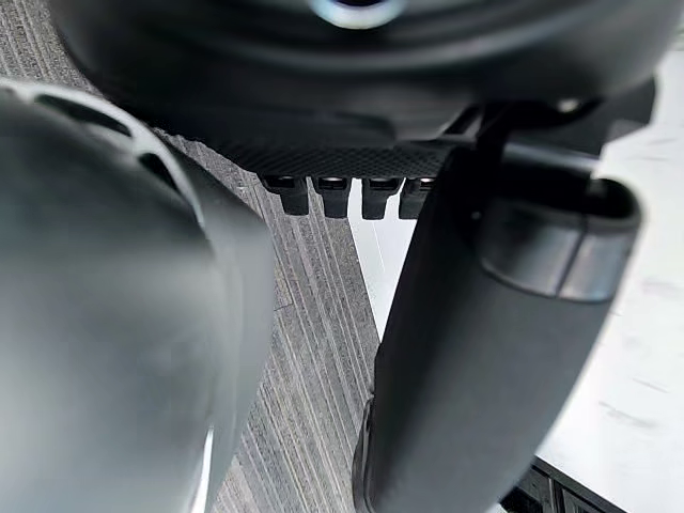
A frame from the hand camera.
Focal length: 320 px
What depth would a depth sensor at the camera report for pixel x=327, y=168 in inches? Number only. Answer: 3.4
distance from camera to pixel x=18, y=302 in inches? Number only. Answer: 1.6
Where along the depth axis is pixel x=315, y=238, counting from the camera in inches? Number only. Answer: 22.1
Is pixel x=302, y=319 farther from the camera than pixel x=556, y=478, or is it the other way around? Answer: pixel x=302, y=319
